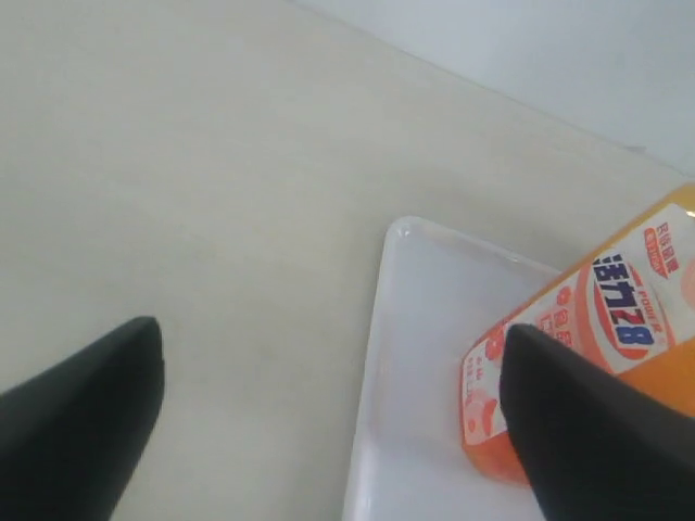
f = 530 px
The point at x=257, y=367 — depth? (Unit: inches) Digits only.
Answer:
13.0
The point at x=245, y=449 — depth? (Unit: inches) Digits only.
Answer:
11.8
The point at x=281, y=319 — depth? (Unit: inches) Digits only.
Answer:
14.0
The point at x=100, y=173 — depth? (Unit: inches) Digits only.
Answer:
14.9
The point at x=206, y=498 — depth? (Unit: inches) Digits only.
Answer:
10.9
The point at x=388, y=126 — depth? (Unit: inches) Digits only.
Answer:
20.9
